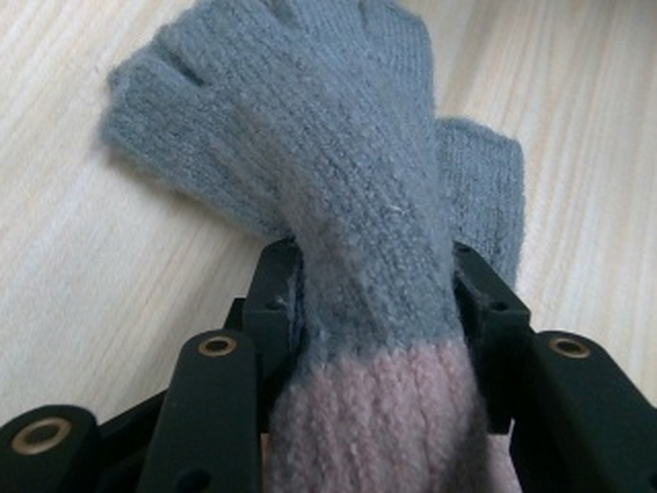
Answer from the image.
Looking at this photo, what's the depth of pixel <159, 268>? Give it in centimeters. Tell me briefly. Relative to the camera, pixel <159, 268> sits at a depth of 10.9 centimeters.
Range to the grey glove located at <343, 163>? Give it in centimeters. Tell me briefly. Along the camera's viewing axis, the grey glove located at <343, 163> is 8.4 centimeters out.
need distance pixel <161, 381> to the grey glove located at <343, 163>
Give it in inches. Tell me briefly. As the crow flies, pixel <161, 381> to the grey glove located at <343, 163> is 2.5 inches.
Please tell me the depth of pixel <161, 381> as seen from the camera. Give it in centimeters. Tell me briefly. In this image, the depth of pixel <161, 381> is roughly 10.2 centimeters.
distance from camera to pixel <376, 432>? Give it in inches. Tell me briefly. Along the camera's viewing axis, pixel <376, 432> is 2.7 inches out.
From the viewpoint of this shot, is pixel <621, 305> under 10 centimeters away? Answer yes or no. No
